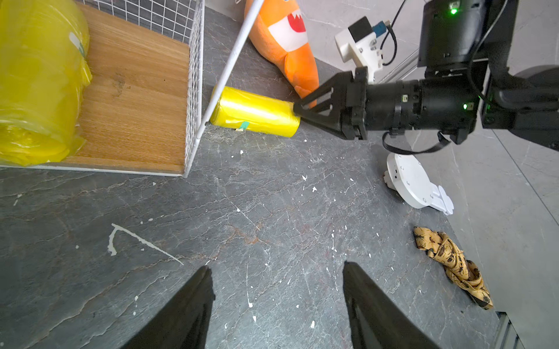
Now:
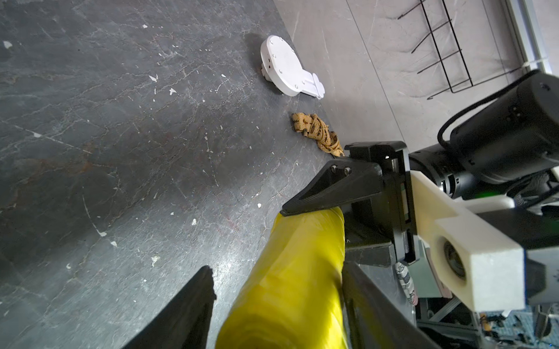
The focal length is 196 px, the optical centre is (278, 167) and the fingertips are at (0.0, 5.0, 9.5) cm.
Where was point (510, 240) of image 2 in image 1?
out of view
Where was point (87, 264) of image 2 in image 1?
[235, 331]
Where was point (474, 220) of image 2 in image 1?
out of view
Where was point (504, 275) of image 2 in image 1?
out of view
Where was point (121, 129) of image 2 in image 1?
[279, 214]
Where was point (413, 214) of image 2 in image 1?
out of view
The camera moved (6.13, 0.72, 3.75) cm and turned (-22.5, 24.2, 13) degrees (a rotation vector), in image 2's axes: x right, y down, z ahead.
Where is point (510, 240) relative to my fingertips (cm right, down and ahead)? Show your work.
Match in image 1: out of view, so can't triangulate
Estimated depth ≈ 7.7 cm
Right of the camera = (x − centre x) × depth / focal length = (510 − 278) × 7.7 / 196 = 9.1 cm
Down from the camera = (y − centre y) × depth / focal length = (240 − 167) × 7.7 / 196 = 2.9 cm
From the fingertips = (right, down, depth) − fingertips = (9.1, 2.9, 7.7) − (0.0, 5.0, 9.5) = (9.1, -2.1, -1.8) cm
Between the fingers? no
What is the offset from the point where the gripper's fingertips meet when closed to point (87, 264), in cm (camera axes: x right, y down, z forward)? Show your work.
Match in image 1: (235, 331)
Lens distortion: small
With the camera's turn undone = (235, 331) rotated by (22.5, -24.2, -13) degrees = (185, 255)
Disparity in x = 185 − 87 = 98 px
Pixels from centre = 185 − 278 = -93 px
Depth = (focal length × move right − pixels from centre × move ahead) / disparity = (196 × 6.13 − (-93) × 3.75) / 98 = (1201.48 − (-348.75)) / 98 = 1550.23 / 98 = 15.8 cm
Right of the camera ≈ -15.5 cm
Down from the camera ≈ 7.4 cm
From the fingertips = (right, down, depth) − fingertips = (-15.5, 7.4, 15.8) − (0.0, 5.0, 9.5) = (-15.5, 2.4, 6.3) cm
Between the fingers? no
